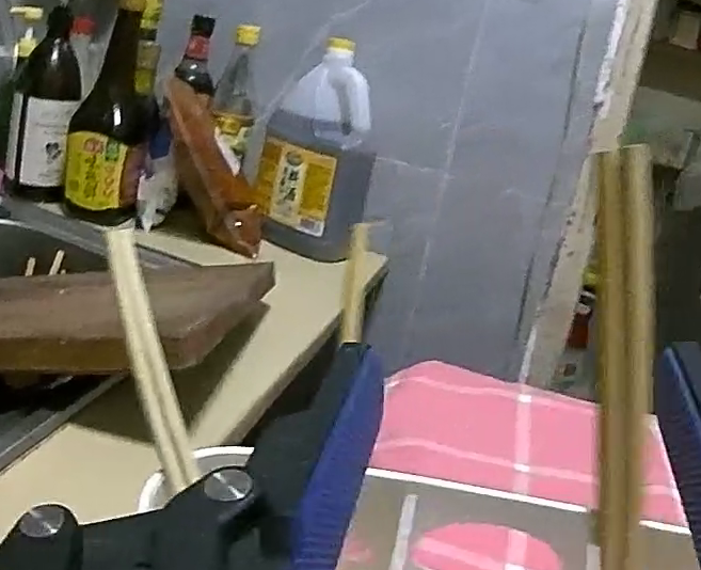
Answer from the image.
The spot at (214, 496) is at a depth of 86 millimetres.
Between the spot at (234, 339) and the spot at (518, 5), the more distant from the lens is the spot at (518, 5).
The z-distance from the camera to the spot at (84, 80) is 742 millimetres.
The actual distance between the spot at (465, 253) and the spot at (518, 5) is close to 318 millimetres.
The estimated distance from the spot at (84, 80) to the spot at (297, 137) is 285 millimetres.
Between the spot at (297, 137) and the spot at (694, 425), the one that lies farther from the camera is the spot at (297, 137).
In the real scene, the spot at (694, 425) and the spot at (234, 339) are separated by 460 millimetres, point to point.
